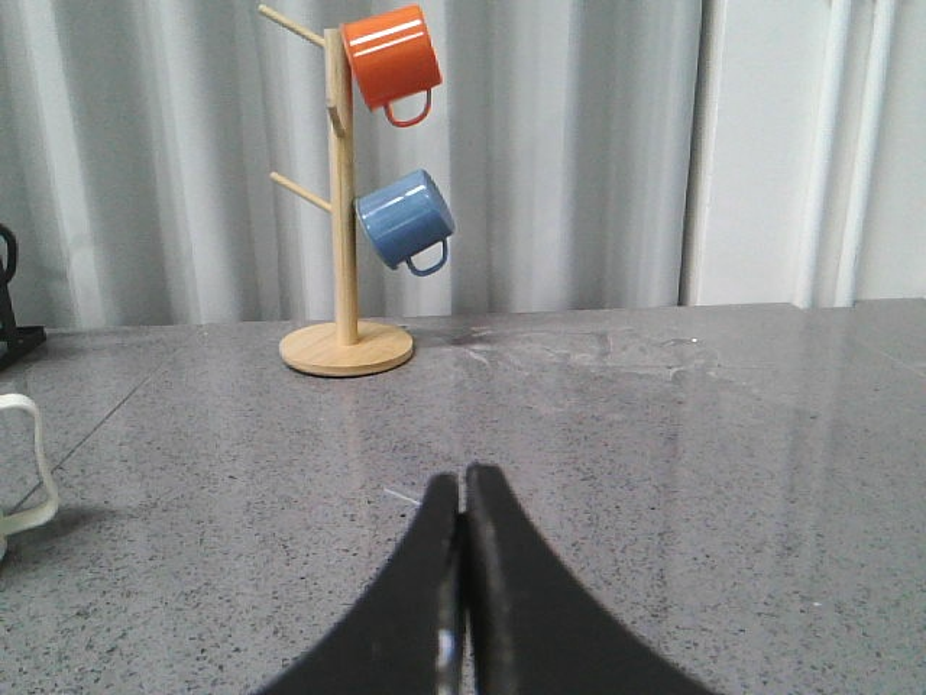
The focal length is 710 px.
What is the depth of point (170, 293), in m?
0.79
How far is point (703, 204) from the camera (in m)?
0.78
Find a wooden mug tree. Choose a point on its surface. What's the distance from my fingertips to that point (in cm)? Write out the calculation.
Where the fingertips would meet: pixel (472, 525), depth ≈ 11.7 cm
Wooden mug tree: pixel (352, 346), depth ≈ 65.1 cm
Ahead = object depth − fingertip depth = 65.1 − 11.7 = 53.4 cm
Right of the fingertips ≈ -10.8 cm
Down from the fingertips ≈ -1.9 cm
Total distance = √(ahead² + right² + down²) = √(53.4² + (-10.8)² + (-1.9)²) = 54.5 cm
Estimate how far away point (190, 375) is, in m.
0.64
